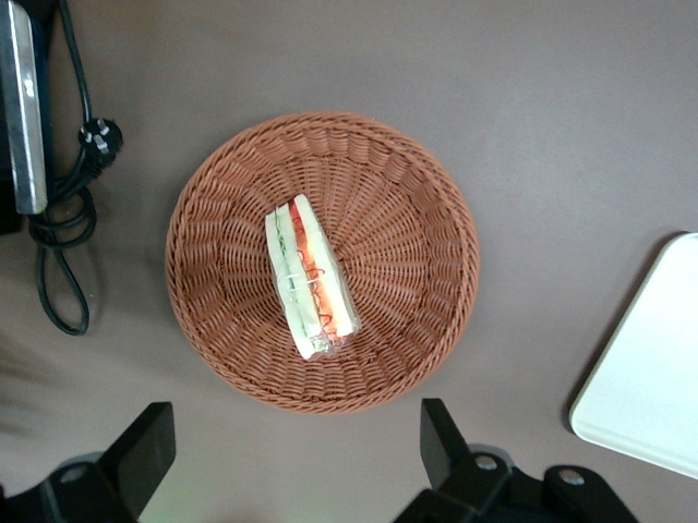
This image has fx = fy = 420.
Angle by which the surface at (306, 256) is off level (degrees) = 41
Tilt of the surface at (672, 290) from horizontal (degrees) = 2
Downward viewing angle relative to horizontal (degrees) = 77
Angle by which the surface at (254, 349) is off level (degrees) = 57
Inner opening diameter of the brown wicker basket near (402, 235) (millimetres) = 272
